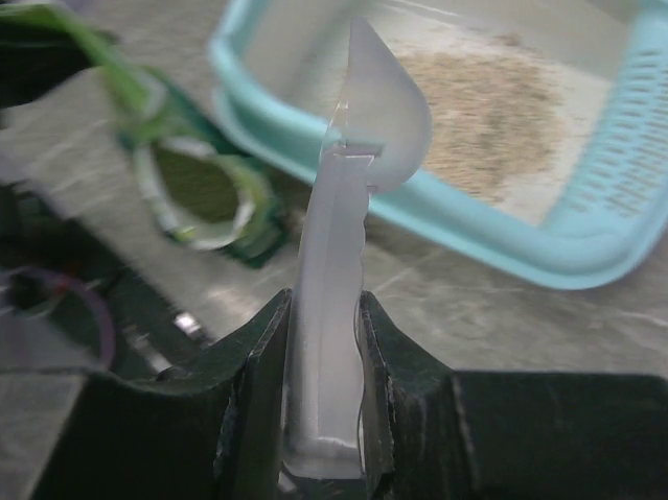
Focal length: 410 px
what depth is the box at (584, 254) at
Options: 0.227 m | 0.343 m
0.343 m
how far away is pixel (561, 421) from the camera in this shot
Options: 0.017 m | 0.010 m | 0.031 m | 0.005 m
0.031 m
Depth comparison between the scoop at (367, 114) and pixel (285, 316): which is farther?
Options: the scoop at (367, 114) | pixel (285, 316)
the scoop at (367, 114)
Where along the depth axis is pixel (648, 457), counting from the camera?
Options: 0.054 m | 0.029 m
0.029 m
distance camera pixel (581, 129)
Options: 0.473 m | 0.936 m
0.473 m
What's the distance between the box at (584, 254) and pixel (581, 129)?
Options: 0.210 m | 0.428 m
0.210 m
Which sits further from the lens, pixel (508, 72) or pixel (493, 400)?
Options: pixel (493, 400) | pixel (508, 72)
pixel (508, 72)
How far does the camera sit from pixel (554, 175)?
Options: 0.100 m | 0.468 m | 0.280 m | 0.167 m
0.468 m
